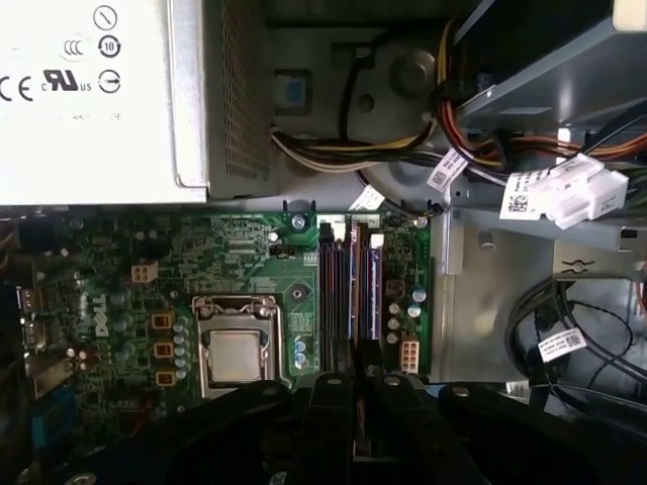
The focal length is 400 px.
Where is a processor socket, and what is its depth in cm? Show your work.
Location: (239, 327)
Edge pixels: (199, 348), (282, 339)
Size in the image = sqrt((282 - 199)**2 + (348 - 339)**2) = 83 px
True size ~ 5.0 cm
Depth = focal length * true size / size in the image = 400 * 5.0 / 83 = 24.1 cm
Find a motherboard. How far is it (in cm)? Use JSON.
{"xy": [156, 312], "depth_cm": 23.9}
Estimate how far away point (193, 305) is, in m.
0.24
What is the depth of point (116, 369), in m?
0.25
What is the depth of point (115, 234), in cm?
23.8
